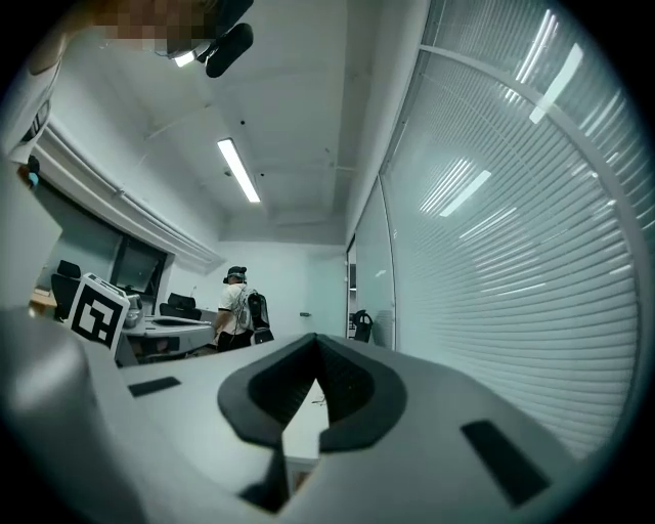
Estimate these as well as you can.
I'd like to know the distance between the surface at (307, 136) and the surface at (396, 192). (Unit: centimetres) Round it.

Just about 183 cm.

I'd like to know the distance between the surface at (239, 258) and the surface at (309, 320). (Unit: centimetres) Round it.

Just about 207 cm.

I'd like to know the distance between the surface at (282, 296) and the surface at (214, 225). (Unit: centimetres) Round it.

Just about 243 cm.

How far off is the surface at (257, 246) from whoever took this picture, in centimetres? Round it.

It's roughly 335 cm from the lens.

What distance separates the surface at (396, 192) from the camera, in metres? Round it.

The camera is 1.05 m from the surface at (396, 192).

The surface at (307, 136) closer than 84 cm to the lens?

Nope

